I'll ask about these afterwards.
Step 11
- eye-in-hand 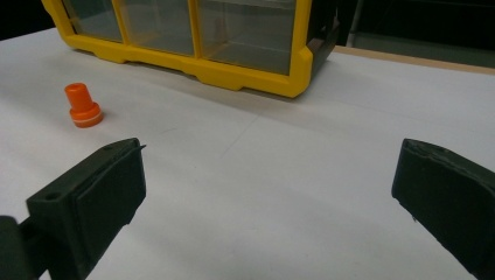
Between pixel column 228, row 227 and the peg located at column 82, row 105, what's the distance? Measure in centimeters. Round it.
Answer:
Close to 18 centimetres.
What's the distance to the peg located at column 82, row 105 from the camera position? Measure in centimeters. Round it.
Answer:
It's roughly 23 centimetres from the lens.
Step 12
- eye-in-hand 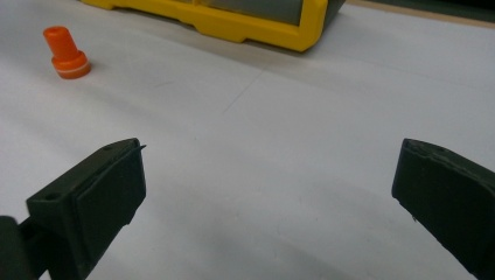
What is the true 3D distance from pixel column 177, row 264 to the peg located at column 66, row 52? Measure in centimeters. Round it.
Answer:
19 centimetres or so.
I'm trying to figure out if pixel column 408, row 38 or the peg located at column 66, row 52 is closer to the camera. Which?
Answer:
The peg located at column 66, row 52 is in front.
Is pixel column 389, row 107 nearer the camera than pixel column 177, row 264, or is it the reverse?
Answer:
That would be pixel column 177, row 264.
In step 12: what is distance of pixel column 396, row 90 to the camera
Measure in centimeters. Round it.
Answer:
Its depth is about 21 centimetres.
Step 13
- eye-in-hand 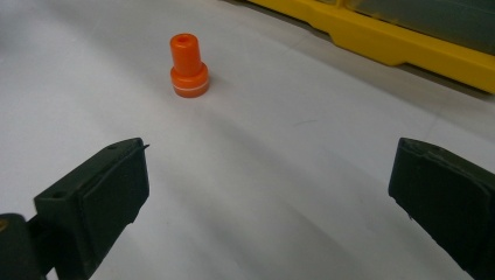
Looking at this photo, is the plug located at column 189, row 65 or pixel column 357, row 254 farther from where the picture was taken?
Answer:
The more distant is the plug located at column 189, row 65.
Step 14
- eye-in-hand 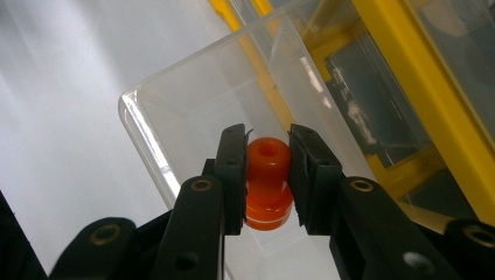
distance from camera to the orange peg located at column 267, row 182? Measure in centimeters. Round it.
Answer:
10 centimetres from the camera.
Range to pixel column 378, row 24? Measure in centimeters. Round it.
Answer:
9 centimetres.
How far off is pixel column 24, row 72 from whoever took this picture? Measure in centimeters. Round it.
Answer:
Somewhere near 29 centimetres.
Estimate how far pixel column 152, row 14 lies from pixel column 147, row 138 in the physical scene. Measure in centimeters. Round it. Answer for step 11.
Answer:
17 centimetres or so.
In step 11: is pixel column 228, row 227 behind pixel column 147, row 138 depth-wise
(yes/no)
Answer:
No
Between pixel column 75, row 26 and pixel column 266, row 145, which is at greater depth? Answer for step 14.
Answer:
Pixel column 75, row 26.
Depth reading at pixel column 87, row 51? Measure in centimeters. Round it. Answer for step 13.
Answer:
It's roughly 21 centimetres from the lens.
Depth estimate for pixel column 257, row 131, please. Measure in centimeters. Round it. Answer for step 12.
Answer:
18 centimetres or so.
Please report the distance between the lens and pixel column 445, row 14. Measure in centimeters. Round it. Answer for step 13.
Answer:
Its depth is about 17 centimetres.
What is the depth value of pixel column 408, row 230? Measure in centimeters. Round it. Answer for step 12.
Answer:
Estimated at 13 centimetres.
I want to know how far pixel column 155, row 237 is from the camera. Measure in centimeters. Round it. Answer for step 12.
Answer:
Maybe 12 centimetres.
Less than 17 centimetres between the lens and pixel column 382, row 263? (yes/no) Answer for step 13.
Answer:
Yes
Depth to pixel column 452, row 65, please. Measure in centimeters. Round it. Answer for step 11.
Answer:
Roughly 36 centimetres from the viewpoint.
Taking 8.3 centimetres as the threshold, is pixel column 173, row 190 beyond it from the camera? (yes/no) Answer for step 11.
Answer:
Yes
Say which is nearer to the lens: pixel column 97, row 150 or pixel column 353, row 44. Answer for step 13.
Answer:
The nearer one is pixel column 97, row 150.
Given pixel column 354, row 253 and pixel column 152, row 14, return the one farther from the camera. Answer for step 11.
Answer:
It would be pixel column 152, row 14.
